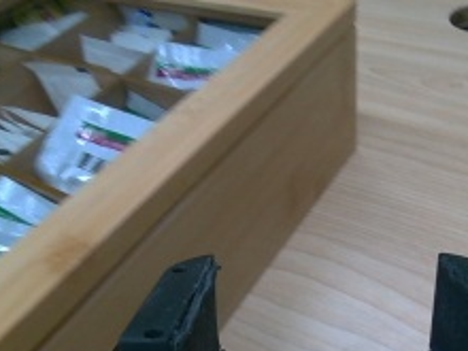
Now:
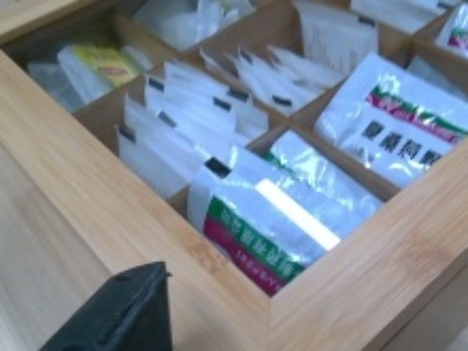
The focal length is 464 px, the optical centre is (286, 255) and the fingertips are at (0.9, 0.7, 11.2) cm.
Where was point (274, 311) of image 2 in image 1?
out of view
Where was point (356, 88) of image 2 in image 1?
[66, 127]
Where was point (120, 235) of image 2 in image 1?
out of view
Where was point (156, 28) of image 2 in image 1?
out of view
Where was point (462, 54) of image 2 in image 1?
[167, 83]
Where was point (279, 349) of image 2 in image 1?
out of view
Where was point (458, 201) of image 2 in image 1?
[109, 199]
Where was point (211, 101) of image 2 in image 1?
out of view
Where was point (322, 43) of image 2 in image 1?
[63, 96]
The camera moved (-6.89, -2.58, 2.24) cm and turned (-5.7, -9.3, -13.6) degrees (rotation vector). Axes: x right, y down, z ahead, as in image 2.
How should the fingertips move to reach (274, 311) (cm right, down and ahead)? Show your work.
Same point in image 1: out of view, so can't triangulate
Depth by eye: about 10.6 cm
Right of the camera = (x - centre x) * depth / focal length = (274 - 286) * 10.6 / 464 = -0.3 cm
Down from the camera = (y - centre y) * depth / focal length = (311 - 255) * 10.6 / 464 = 1.3 cm
Offset = (right, down, depth) - fingertips = (-0.3, 1.3, 10.6) - (0.9, 0.7, 11.2) = (-1.2, 0.6, -0.6) cm
Between the fingers? yes
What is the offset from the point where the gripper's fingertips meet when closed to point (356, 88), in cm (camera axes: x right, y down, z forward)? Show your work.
Same point in image 1: (66, 127)
Lens distortion: small
Corrected for the turn = (66, 127) rotated by (5.7, 9.3, 13.6) degrees = (186, 46)
Shift in x = 186 - 356 = -170 px
Pixels from centre = 186 - 286 = -100 px
Depth = (focal length * move right - pixels from centre * move ahead) / shift = (464 * (-6.89) - (-100) * 2.24) / (-170) = (-3196.96 - (-224)) / (-170) = -2972.96 / (-170) = 17.5 cm
Right of the camera = (x - centre x) * depth / focal length = (356 - 286) * 17.5 / 464 = 2.6 cm
Down from the camera = (y - centre y) * depth / focal length = (88 - 255) * 17.5 / 464 = -6.3 cm
Offset = (right, down, depth) - fingertips = (2.6, -6.3, 17.5) - (0.9, 0.7, 11.2) = (1.7, -7.0, 6.3) cm
Between the fingers? no
